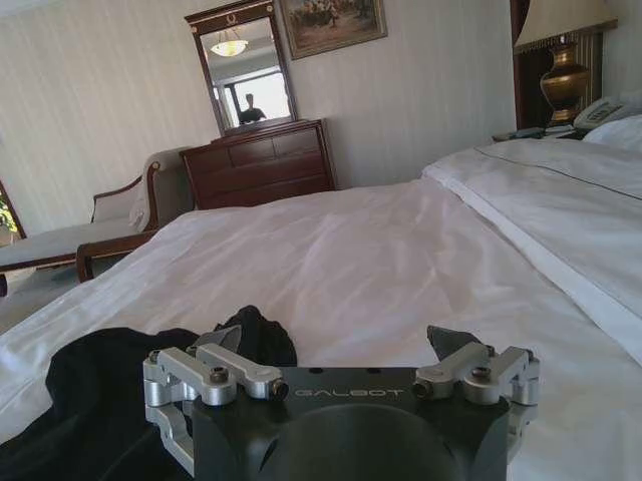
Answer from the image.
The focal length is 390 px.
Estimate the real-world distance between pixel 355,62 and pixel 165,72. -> The distance separating pixel 355,62 and pixel 165,72 is roughly 1.64 m.
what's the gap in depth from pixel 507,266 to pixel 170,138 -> The depth of pixel 170,138 exceeds that of pixel 507,266 by 2.93 m.
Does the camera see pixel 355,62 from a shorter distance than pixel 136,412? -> No.
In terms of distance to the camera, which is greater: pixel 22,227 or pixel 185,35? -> Between pixel 22,227 and pixel 185,35, the one lying at greater depth is pixel 22,227.
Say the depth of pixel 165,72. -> The camera's distance to pixel 165,72 comes out to 3.38 m.
